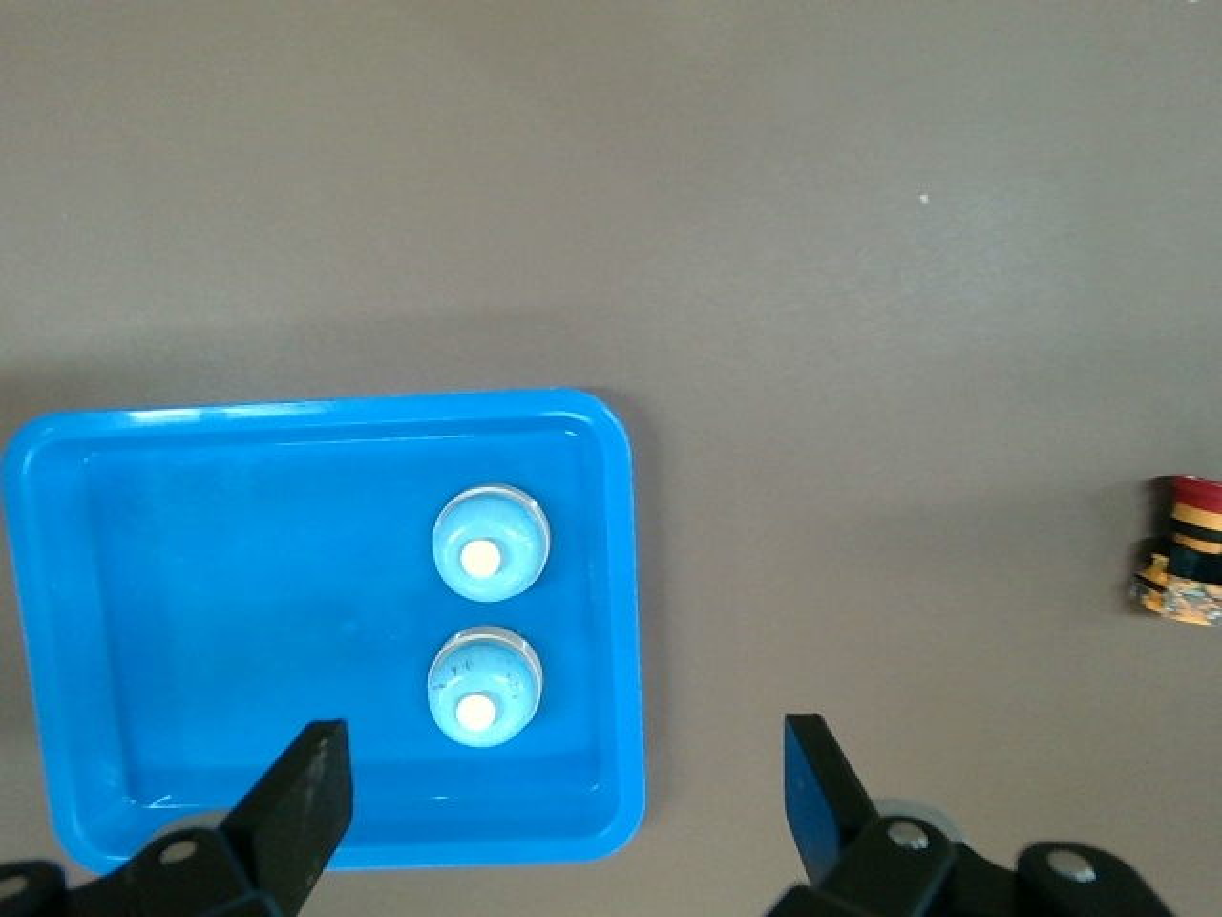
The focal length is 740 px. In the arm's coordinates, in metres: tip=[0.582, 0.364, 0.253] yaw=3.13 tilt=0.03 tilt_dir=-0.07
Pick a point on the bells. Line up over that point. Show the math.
Bells: at (485, 684)
Going straight down, the gripper lands at: (605, 526)
Gap right in the image ≈ -0.064 m
Gap up in the image ≈ -0.083 m
Image right, in the arm's axes = (cos(yaw), sin(yaw)) = (cos(3.13), sin(3.13)) = (-1.000, 0.012)
Image up, in the arm's axes = (-sin(yaw), cos(yaw)) = (-0.012, -1.000)
Move = gap right × image right + gap up × image up = -0.064 × (-1.000, 0.012) + (-0.083) × (-0.012, -1.000) = (0.065, 0.082) m
New position = tip + move = (0.582, 0.364) + (0.065, 0.082) = (0.647, 0.446) m
Length of the move = √(0.065² + 0.082²) = 0.105 m
Already lined up (within 0.02 m)? 0.105 ≥ 0.02, so no
